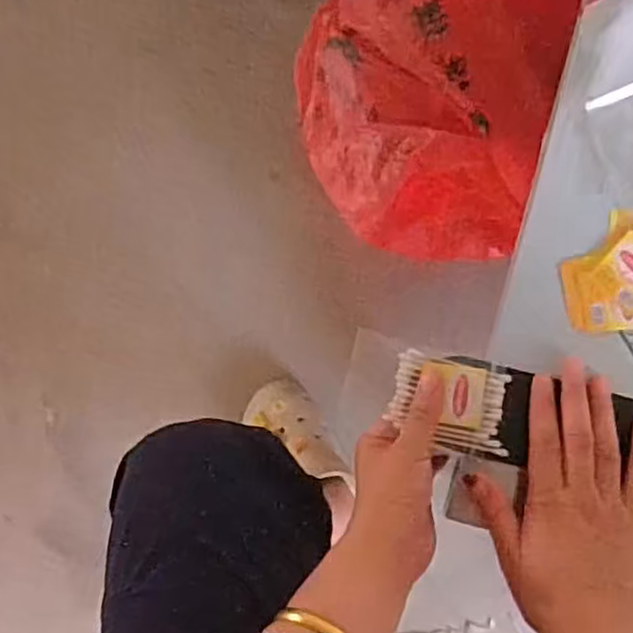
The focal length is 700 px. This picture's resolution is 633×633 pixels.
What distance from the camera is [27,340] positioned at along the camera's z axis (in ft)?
3.231

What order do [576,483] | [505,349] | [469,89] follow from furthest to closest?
1. [469,89]
2. [505,349]
3. [576,483]

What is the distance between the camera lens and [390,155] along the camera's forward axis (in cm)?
78.4

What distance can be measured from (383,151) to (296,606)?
545 mm

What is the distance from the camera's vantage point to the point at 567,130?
483 millimetres

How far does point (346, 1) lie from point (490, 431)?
683 mm

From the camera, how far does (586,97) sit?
0.477 metres

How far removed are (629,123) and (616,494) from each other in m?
0.246

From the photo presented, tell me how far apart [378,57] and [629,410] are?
21.19 inches

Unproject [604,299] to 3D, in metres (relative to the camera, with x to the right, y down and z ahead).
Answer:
(0.189, -0.011, 0.459)

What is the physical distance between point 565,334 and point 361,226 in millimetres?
393

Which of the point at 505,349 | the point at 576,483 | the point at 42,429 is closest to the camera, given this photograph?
the point at 576,483

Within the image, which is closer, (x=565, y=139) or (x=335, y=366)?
(x=565, y=139)

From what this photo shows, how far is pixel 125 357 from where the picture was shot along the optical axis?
98.9 cm

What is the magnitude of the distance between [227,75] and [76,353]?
0.430 metres

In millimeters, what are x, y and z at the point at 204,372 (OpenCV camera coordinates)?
(-155, 79, 986)

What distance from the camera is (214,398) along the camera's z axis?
38.33 inches

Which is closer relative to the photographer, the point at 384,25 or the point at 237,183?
the point at 384,25

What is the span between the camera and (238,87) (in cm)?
100.4

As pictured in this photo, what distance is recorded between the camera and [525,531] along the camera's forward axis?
0.414 meters

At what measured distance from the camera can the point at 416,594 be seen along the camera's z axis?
86.7 cm

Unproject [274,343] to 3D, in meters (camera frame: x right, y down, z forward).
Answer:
(-0.058, 0.040, 0.983)

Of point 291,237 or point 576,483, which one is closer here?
point 576,483
